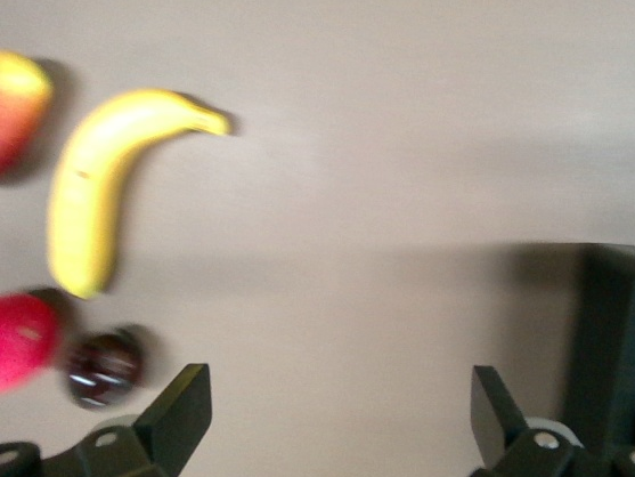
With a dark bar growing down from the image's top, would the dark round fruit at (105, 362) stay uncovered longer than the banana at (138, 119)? yes
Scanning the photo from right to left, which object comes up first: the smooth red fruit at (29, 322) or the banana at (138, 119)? the banana
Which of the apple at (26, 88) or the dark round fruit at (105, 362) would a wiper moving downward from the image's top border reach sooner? the apple
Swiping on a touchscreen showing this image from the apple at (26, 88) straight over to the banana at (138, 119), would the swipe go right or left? right
